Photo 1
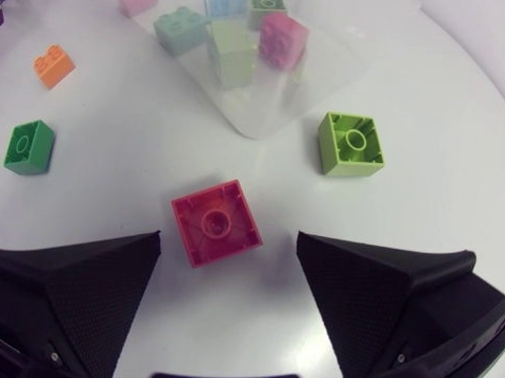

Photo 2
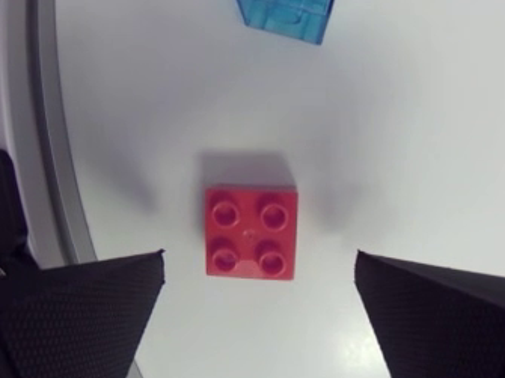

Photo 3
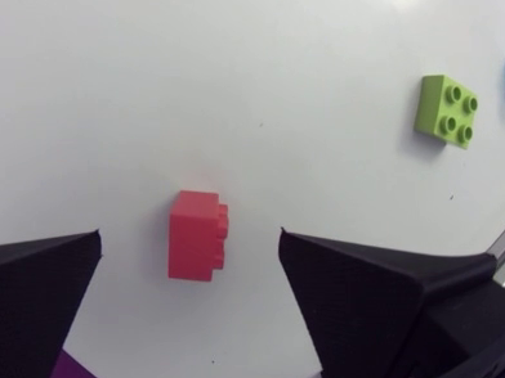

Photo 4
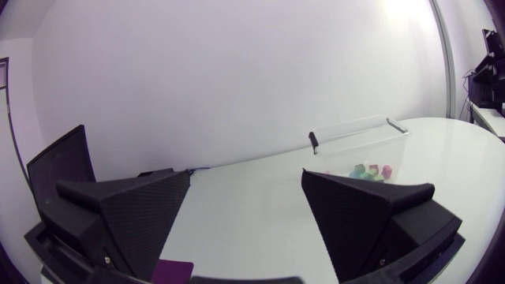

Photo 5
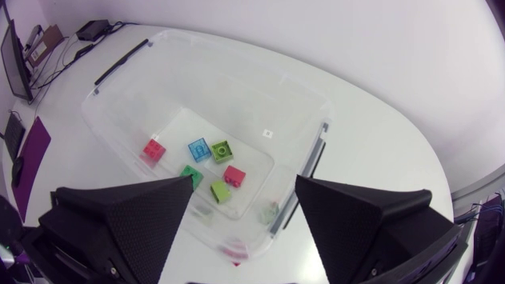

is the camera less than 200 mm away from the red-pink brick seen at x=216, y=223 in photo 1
Yes
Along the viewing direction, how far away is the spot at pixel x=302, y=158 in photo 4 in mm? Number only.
742
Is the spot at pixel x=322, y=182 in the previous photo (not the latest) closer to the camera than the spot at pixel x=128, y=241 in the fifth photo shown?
No
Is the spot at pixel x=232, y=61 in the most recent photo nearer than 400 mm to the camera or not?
Yes
